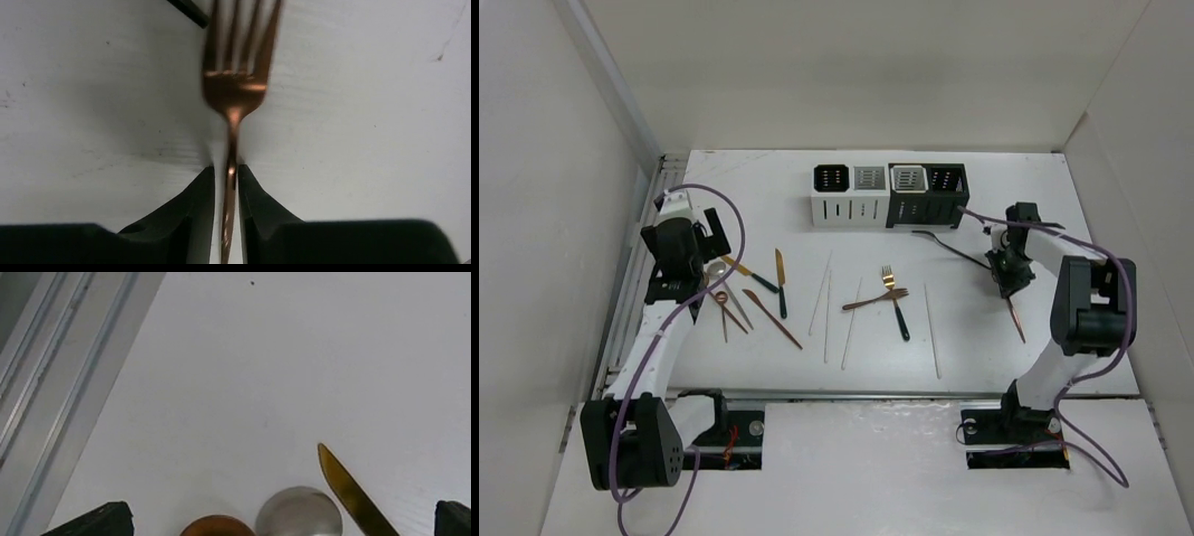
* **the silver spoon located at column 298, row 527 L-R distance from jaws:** 0.2 inches right
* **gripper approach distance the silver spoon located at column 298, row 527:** 2.9 inches
